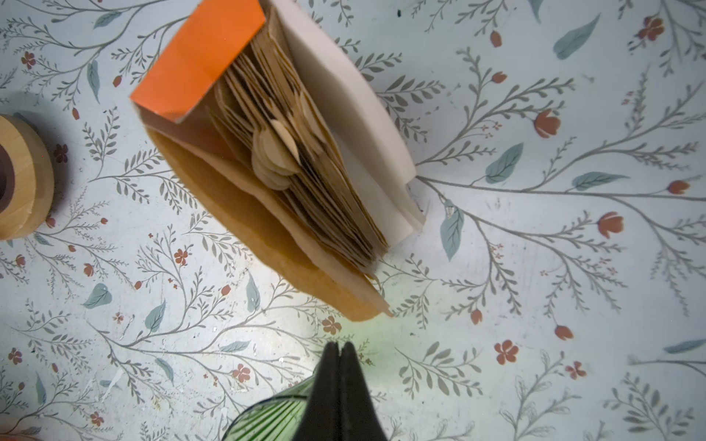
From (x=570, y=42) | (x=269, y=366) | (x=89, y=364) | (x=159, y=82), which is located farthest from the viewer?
(x=89, y=364)

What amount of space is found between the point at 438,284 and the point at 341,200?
11.7 cm

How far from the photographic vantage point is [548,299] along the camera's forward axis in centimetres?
17.2

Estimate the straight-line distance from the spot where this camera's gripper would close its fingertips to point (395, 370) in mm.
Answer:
123

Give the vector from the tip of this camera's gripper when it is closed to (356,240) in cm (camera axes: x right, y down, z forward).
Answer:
(0.9, -3.8, 2.9)

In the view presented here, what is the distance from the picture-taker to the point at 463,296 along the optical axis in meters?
0.180

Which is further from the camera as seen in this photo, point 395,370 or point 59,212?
point 59,212

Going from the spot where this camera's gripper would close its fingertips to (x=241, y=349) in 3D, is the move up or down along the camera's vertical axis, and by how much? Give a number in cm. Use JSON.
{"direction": "down", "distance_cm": 5.6}

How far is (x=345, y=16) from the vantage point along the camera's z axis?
6.99 inches

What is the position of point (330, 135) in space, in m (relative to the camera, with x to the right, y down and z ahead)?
(-0.004, -0.028, 0.094)

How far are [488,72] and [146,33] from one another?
0.265m

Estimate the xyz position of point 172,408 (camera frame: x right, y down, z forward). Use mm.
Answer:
(-153, 166, 225)

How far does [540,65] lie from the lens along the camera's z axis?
0.162 metres

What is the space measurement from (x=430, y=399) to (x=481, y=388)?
0.038 m

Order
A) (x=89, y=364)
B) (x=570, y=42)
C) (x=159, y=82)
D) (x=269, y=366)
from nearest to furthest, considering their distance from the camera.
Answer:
(x=159, y=82) → (x=570, y=42) → (x=269, y=366) → (x=89, y=364)

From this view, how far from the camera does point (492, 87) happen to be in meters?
0.167

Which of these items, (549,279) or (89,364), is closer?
(549,279)

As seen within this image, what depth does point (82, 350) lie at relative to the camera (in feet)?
0.773

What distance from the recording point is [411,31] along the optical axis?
0.564ft

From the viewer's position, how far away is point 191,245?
0.210 metres

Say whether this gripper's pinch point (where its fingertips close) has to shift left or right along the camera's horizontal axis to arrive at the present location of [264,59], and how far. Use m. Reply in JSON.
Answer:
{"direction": "left", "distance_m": 0.025}

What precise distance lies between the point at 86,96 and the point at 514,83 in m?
0.340

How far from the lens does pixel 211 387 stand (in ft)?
0.714

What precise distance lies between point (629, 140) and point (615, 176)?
0.022 metres

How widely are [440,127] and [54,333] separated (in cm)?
38.9

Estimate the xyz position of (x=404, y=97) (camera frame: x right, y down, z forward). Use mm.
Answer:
(45, -78, 176)

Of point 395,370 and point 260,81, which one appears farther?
point 395,370
